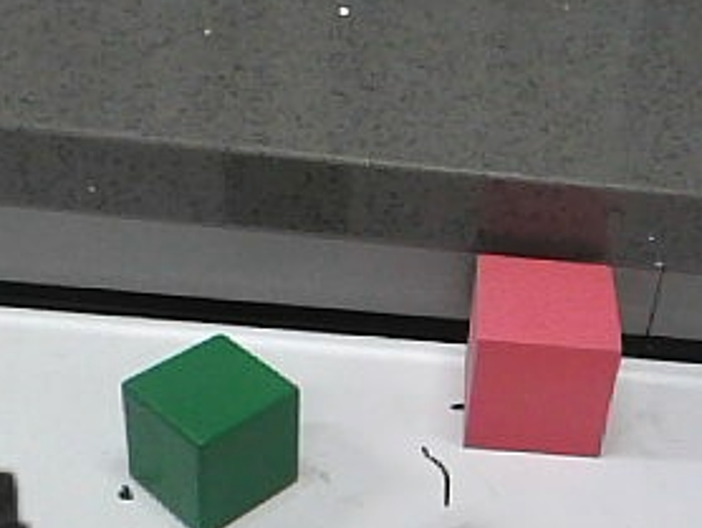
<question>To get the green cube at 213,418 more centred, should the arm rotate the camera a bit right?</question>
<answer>No</answer>
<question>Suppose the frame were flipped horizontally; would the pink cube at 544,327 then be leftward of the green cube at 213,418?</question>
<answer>Yes</answer>
